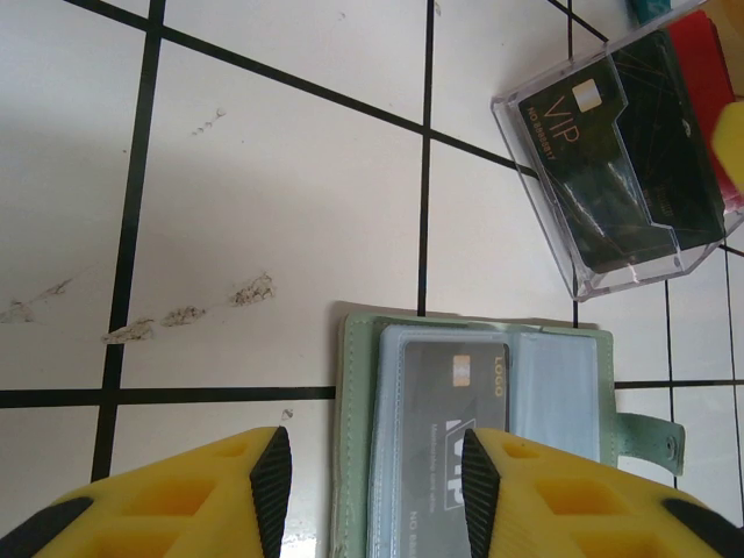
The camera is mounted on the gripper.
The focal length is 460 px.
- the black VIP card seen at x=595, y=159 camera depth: 0.20 meters.
